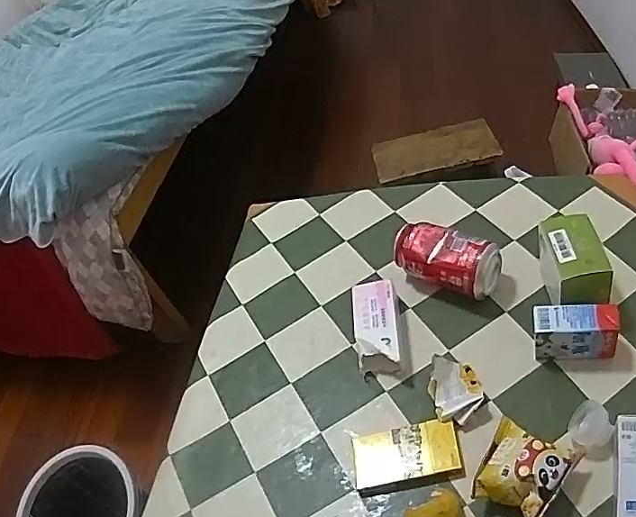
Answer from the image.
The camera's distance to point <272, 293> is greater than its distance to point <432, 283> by 9 cm.
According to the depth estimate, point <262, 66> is 229 cm from the camera.
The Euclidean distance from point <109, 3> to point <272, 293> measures 192 cm.
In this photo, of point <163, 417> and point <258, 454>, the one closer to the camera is point <258, 454>.
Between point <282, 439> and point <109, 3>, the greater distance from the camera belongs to point <109, 3>.
